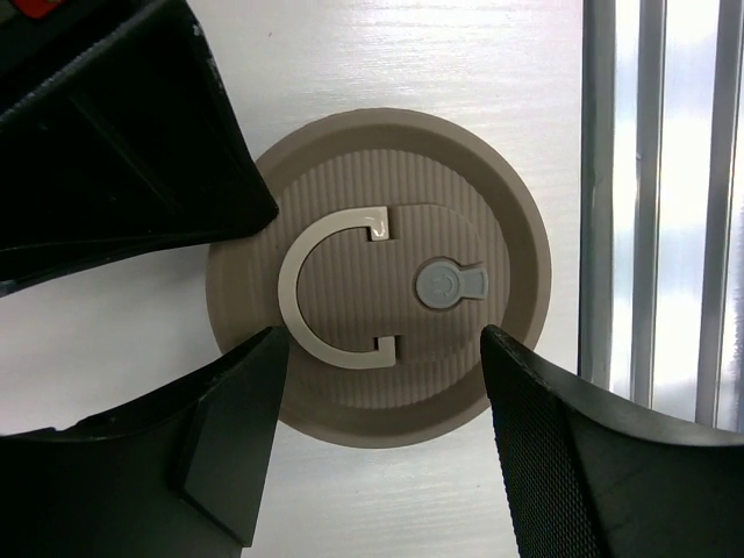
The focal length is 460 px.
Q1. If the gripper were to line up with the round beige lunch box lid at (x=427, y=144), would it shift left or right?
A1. Right.

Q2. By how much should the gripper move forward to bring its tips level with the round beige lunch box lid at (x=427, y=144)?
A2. Approximately 45 millimetres.

